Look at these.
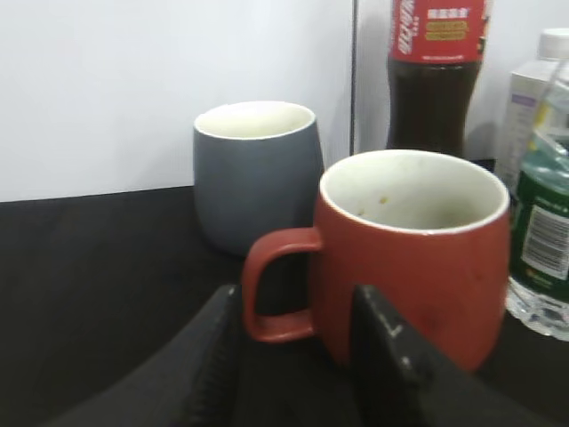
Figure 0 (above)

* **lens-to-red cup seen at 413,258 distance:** 0.157 m.
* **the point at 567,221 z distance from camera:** 0.185 m.
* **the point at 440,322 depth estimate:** 0.165 m.
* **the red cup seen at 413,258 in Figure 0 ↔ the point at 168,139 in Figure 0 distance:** 0.279 m.
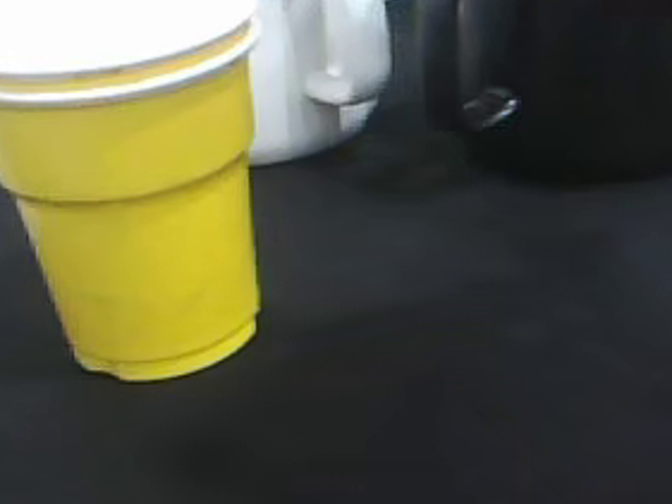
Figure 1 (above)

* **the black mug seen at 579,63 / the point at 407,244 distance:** 0.076 m.
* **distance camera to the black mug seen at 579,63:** 0.349 m.
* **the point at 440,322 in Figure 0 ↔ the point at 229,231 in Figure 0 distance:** 0.146 m.
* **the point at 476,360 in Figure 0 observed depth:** 0.180 m.
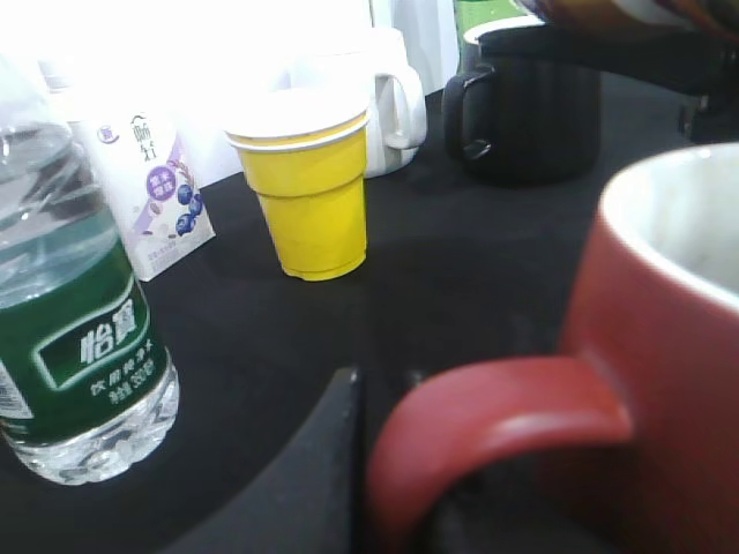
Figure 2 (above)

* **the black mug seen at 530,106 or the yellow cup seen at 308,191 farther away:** The black mug.
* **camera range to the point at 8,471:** 0.205 m.
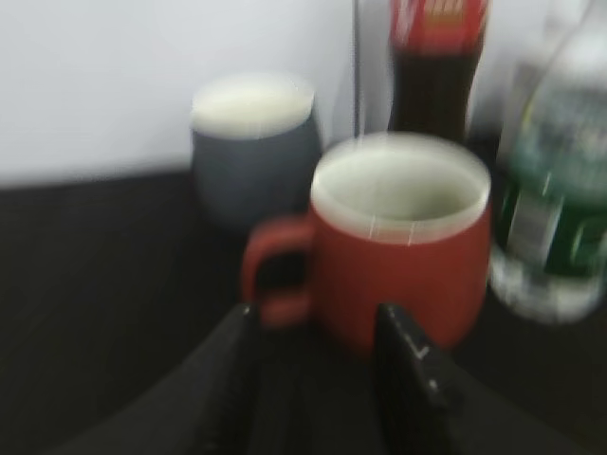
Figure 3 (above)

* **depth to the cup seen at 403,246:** 0.179 m.
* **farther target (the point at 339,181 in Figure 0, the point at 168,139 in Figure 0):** The point at 168,139 in Figure 0.
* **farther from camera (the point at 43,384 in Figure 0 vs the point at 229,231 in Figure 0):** The point at 229,231 in Figure 0.
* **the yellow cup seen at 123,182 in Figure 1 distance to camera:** 0.263 m.
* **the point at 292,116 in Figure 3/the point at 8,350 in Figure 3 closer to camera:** The point at 8,350 in Figure 3.
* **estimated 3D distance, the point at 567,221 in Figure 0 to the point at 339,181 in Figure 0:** 0.097 m.
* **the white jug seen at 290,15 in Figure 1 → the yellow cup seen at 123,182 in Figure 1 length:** 0.145 m.
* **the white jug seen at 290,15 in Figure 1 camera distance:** 0.390 m.
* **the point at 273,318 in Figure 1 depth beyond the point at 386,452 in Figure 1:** 0.058 m.
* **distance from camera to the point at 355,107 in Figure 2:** 0.263 m.
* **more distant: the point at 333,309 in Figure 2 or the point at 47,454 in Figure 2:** The point at 333,309 in Figure 2.
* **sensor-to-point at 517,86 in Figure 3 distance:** 0.307 m.
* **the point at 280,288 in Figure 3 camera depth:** 0.270 m.
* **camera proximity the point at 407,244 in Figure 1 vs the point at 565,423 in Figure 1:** The point at 565,423 in Figure 1.
